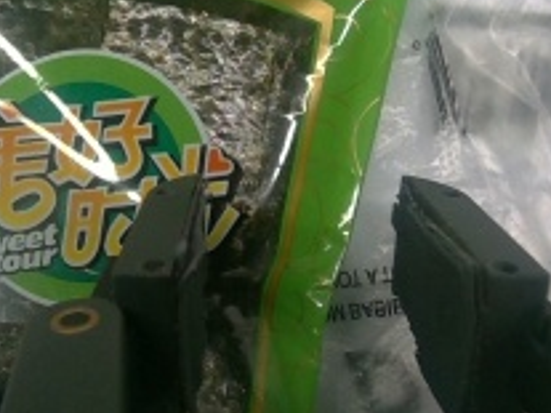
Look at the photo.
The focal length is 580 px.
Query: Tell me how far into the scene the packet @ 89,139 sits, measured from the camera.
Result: Looks like 108 millimetres.
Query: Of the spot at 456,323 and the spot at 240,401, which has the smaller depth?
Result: The spot at 456,323 is in front.
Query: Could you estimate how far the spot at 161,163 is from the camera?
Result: It's 108 millimetres away.
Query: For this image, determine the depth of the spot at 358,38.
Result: Depth: 104 millimetres.
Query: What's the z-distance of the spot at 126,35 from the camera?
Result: The spot at 126,35 sits about 108 millimetres away.
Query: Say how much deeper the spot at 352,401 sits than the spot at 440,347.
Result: Approximately 35 millimetres.
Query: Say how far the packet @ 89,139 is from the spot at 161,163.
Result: Straight line: 15 millimetres.
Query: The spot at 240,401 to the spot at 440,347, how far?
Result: Roughly 40 millimetres in a straight line.
